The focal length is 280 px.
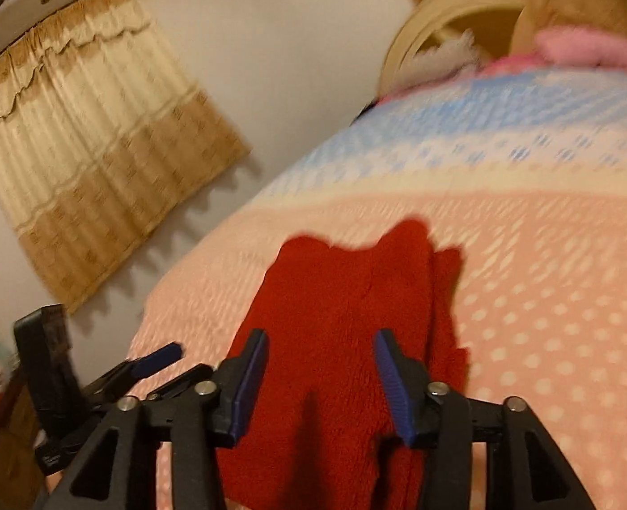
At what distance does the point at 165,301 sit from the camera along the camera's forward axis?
565 millimetres

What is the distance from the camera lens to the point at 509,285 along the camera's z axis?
176mm

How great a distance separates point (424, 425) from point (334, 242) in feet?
1.071

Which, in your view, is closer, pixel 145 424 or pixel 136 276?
pixel 145 424

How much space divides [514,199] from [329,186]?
0.389m

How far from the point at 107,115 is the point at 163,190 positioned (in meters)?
0.622

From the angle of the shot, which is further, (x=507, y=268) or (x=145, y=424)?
(x=507, y=268)

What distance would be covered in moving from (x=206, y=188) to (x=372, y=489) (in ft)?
5.696

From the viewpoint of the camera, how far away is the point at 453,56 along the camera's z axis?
1.050 metres

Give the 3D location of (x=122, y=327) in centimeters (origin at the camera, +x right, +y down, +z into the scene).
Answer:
(-113.5, 41.6, 130.5)

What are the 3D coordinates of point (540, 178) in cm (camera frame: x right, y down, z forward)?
(27.7, -9.7, 24.3)

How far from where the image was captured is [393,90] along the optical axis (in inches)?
54.23

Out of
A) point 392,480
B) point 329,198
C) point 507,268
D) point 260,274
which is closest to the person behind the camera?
point 392,480

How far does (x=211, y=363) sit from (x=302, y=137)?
198.6 centimetres

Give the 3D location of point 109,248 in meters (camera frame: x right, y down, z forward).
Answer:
(-1.129, -0.046, 1.220)

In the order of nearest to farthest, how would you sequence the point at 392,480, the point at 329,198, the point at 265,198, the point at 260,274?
the point at 392,480
the point at 260,274
the point at 329,198
the point at 265,198

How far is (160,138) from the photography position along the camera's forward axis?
133.1 centimetres

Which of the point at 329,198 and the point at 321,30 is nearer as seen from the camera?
the point at 329,198

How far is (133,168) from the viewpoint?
125.3 cm

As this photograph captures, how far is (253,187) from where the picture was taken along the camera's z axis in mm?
1788

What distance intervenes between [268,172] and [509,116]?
1624 mm

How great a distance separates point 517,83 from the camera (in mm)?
574

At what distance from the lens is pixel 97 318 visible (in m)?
1.205
